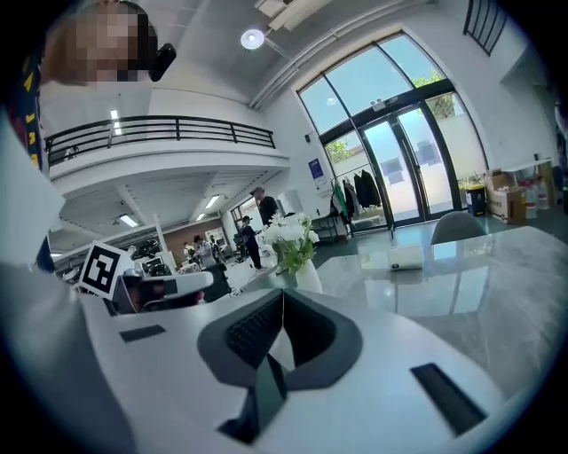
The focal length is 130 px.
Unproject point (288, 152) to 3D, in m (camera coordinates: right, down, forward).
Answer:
(0.138, -2.093, 3.678)

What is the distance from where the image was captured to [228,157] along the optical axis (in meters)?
2.459

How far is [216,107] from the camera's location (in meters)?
2.748

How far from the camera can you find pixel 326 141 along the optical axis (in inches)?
122.39

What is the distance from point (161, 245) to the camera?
156.0 centimetres

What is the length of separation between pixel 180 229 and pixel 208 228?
53.83 inches

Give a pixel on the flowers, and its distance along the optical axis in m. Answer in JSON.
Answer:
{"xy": [290, 232], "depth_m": 0.379}

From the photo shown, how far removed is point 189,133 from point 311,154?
9.544 feet

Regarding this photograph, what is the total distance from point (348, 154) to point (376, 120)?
1077 mm

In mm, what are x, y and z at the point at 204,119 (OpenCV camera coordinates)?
(-1841, -2421, 2353)

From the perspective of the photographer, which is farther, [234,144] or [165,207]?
[165,207]

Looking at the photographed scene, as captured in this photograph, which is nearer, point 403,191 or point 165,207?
point 403,191

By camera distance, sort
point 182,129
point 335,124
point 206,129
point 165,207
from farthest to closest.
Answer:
point 165,207 > point 335,124 > point 206,129 > point 182,129

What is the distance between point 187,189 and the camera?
10.493 ft

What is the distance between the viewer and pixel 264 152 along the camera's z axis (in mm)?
3120

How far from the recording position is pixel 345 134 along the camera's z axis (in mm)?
2792

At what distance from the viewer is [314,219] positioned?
11.359 feet

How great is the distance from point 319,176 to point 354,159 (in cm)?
99.0
